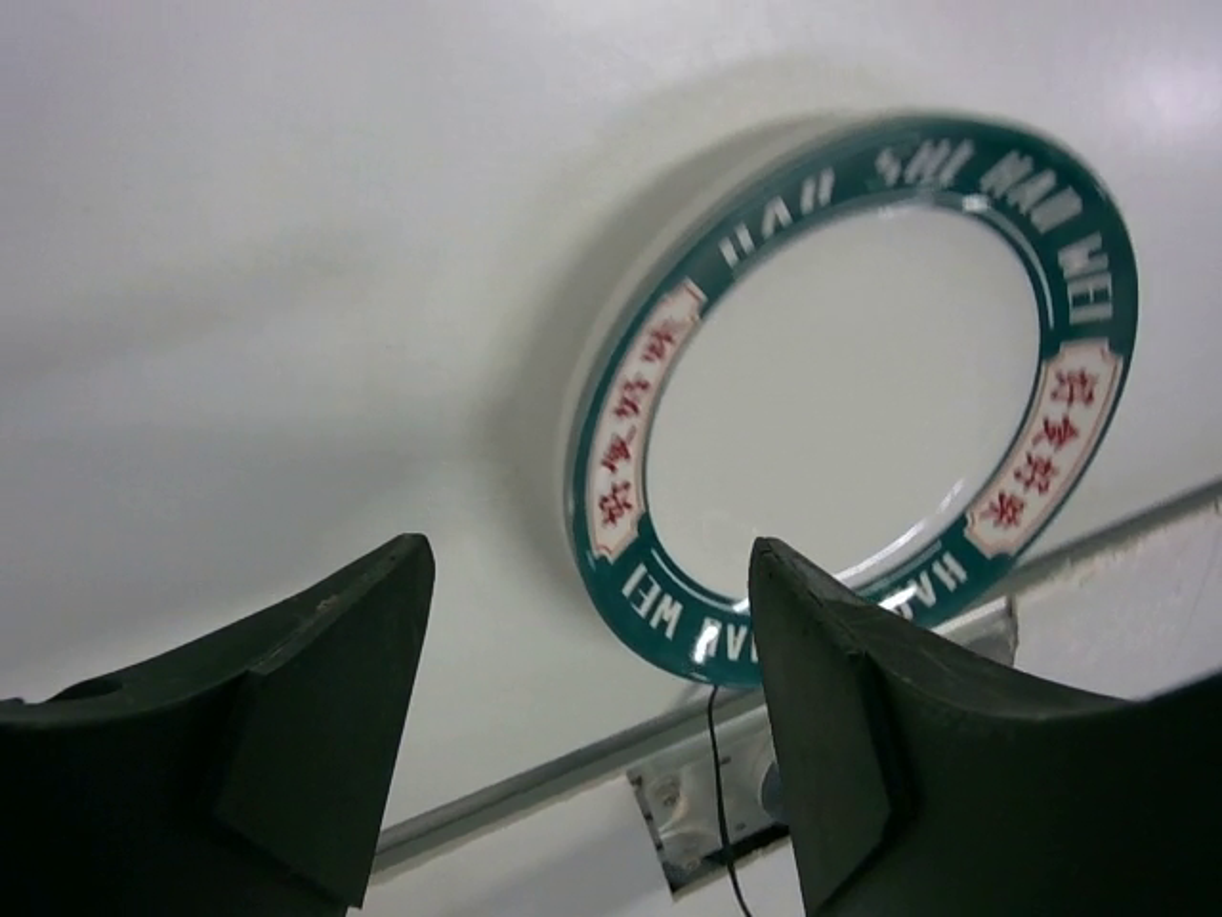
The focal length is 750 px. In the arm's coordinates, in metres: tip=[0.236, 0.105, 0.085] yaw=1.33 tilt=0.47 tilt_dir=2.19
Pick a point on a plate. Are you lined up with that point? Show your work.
Plate: at (867, 367)
Spot straight below the gripper: (508, 390)
Offset right in the picture ≈ 0.117 m
Offset up in the picture ≈ -0.006 m (measured in the arm's xy plane; from this camera angle, the point appears above the landing spot)
Picture right, in the arm's axes = (cos(yaw), sin(yaw)) = (cos(1.33), sin(1.33)) = (0.238, 0.971)
Picture up, in the arm's axes = (-sin(yaw), cos(yaw)) = (-0.971, 0.238)
Move = offset right × picture right + offset up × picture up = 0.117 × (0.238, 0.971) + (-0.006) × (-0.971, 0.238) = (0.034, 0.112) m
Target = tip + move = (0.236, 0.105) + (0.034, 0.112) = (0.270, 0.217) m
Length of the move = √(0.034² + 0.112²) = 0.117 m
Lined up (within 0.02 m)? 0.117 ≥ 0.02, so no
